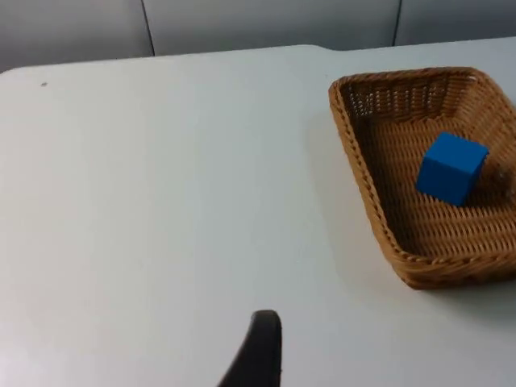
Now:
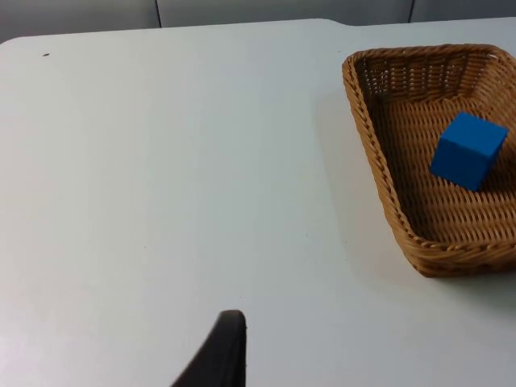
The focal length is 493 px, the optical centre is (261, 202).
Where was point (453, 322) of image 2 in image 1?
[441, 332]
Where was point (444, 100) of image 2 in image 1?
[428, 120]
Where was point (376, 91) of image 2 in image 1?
[363, 113]
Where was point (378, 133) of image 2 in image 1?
[364, 153]
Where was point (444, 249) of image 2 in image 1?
[429, 263]
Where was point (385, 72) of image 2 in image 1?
[370, 95]
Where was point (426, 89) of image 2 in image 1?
[410, 110]
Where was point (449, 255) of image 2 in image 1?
[434, 268]
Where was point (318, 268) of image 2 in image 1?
[311, 284]
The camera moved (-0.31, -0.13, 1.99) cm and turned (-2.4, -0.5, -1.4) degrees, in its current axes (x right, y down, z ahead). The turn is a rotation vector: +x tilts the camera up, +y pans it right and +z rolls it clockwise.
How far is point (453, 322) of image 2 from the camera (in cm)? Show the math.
Same point in image 1: (441, 332)
Lens distortion: small
Without the rotation = (441, 332) rotated by (2.4, 0.5, 1.4) degrees = (441, 315)
Disparity in x = 441 - 453 = -12 px
Pixels from centre = 441 - 261 = 180 px
Depth = (focal length × move right - pixels from centre × move ahead) / disparity = (493 × (-0.31) - 180 × 1.99) / (-12) = (-152.83 - 358.2) / (-12) = -511.03 / (-12) = 42.6 cm
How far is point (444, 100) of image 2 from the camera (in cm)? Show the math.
Same point in image 1: (428, 120)
Lens distortion: small
Without the rotation = (428, 120) rotated by (2.4, 0.5, 1.4) degrees = (436, 103)
Disparity in x = 436 - 444 = -8 px, too small to triangulate
Depth ≈ 62.7 cm
